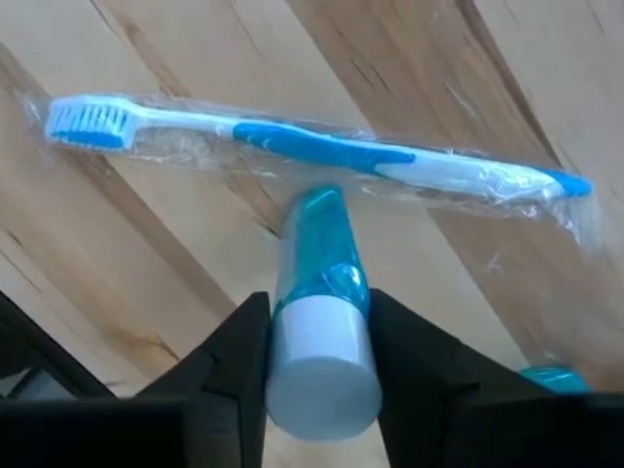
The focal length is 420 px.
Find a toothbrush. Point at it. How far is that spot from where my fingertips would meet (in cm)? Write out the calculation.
Where the fingertips would meet: at (320, 305), depth: about 10.9 cm
Toothbrush: at (94, 121), depth: about 14.3 cm
Ahead = object depth - fingertip depth = 14.3 - 10.9 = 3.4 cm
Right of the fingertips: about -7.4 cm
Down from the fingertips: about -5.7 cm
Distance = sqrt(ahead^2 + right^2 + down^2) = sqrt(3.4^2 + (-7.4)^2 + (-5.7)^2) = 9.9 cm
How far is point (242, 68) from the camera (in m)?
0.142
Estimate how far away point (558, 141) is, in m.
0.137
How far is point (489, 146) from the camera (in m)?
0.141
